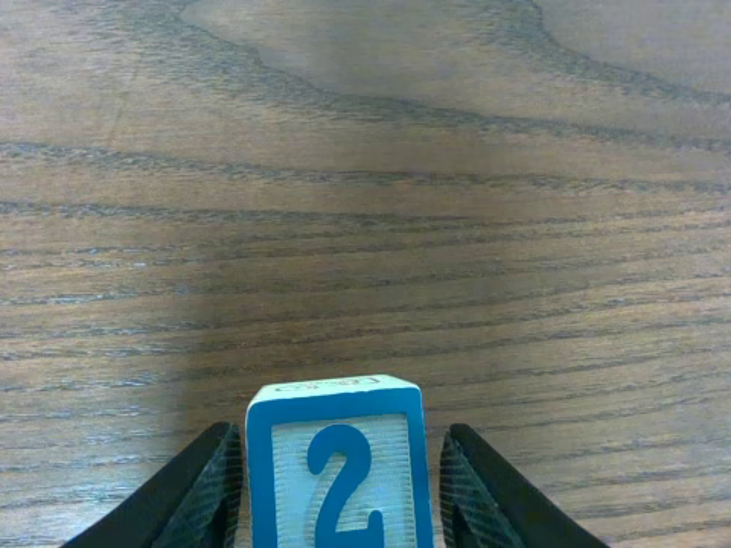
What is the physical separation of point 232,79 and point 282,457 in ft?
0.29

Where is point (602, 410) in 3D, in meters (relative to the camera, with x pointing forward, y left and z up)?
(0.121, -0.056, -0.033)

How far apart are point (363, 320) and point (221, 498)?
0.164ft

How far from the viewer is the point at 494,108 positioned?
129 mm

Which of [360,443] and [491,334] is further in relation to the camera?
[491,334]

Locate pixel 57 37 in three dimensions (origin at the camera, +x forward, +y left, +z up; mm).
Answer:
(115, 75, 58)

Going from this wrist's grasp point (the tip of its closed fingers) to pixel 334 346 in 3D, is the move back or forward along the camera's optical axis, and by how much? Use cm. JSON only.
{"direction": "forward", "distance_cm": 1.9}

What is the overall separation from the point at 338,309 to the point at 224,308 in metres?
0.03

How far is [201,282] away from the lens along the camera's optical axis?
0.11 metres

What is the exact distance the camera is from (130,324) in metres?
0.11

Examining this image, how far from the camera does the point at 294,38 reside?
0.406ft

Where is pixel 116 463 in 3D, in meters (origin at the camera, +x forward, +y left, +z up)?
(0.103, 0.054, -0.041)

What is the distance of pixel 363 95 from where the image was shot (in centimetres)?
12.4

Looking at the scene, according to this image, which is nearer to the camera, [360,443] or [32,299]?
[360,443]

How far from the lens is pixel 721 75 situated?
0.14 metres

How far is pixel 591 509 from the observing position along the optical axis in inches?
4.61

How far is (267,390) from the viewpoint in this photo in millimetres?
89

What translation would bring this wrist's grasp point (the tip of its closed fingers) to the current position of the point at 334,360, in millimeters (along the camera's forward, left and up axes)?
(19, 1, 14)

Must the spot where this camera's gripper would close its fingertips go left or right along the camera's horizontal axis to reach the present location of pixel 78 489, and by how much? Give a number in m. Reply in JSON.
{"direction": "left", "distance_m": 0.055}

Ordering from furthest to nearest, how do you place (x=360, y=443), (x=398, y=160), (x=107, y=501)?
(x=398, y=160)
(x=107, y=501)
(x=360, y=443)

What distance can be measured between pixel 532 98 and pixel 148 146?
97mm

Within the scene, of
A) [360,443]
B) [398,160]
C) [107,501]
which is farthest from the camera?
[398,160]

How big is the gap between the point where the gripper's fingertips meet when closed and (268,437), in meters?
0.02

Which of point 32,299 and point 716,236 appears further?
point 716,236

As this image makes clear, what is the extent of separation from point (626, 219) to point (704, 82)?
0.05 meters

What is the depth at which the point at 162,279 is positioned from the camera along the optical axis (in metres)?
0.11
